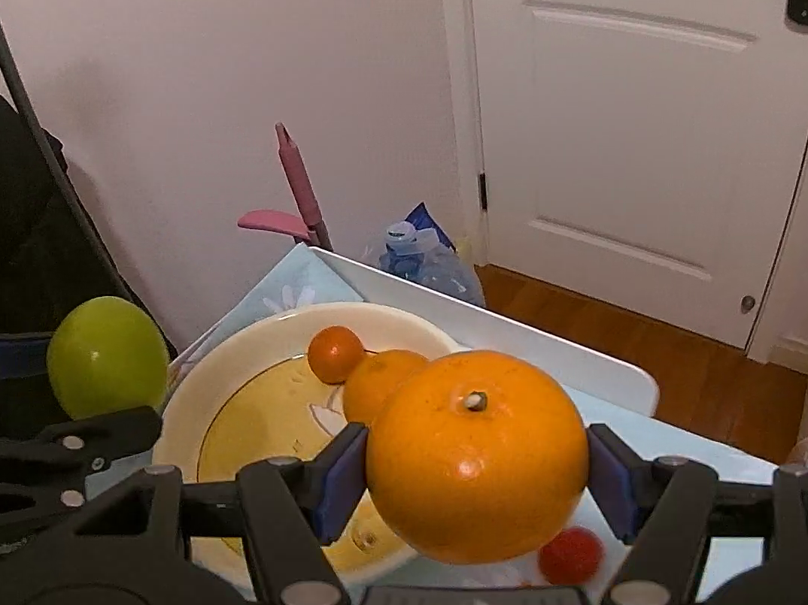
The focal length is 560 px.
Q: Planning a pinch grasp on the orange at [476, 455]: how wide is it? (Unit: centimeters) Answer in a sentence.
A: The orange at [476, 455] is approximately 5.2 centimeters in width.
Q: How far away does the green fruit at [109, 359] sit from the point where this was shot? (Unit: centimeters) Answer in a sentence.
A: The estimated depth of the green fruit at [109, 359] from the camera is 17.5 centimeters.
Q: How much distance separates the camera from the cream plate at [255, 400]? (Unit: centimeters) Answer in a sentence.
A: The camera is separated from the cream plate at [255, 400] by 35.5 centimeters.
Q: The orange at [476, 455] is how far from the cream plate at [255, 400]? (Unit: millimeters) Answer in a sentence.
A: The segment joining the cream plate at [255, 400] and the orange at [476, 455] has a length of 281 millimeters.
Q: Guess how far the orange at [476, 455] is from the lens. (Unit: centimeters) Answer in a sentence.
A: From where the picture was taken, the orange at [476, 455] is about 11.7 centimeters away.
